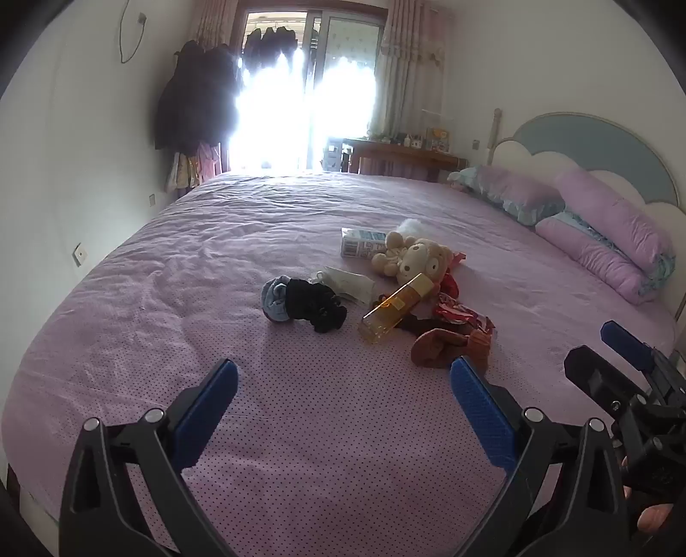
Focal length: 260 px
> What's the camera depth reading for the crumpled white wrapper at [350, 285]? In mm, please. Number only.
356
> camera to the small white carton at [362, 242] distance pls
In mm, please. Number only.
458
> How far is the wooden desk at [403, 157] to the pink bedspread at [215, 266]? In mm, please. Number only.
2108
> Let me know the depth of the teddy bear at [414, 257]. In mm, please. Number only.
382
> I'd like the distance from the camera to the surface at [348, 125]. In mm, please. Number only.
2321
